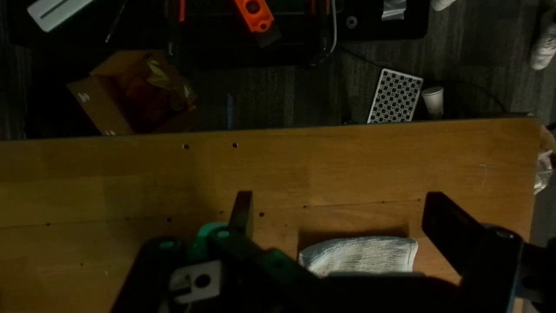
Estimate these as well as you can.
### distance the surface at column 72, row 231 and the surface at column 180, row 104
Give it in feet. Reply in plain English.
I'd say 2.7ft.

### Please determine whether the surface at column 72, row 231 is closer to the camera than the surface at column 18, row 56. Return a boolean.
True

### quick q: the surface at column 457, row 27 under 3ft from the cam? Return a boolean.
False

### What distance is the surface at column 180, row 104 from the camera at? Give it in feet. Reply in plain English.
4.2ft or so.

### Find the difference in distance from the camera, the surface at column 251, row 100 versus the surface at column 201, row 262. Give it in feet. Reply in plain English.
Estimated 4.3ft.

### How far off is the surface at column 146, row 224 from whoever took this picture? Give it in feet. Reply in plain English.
1.8ft, roughly.

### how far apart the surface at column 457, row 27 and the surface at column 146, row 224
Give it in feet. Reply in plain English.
I'd say 5.1ft.

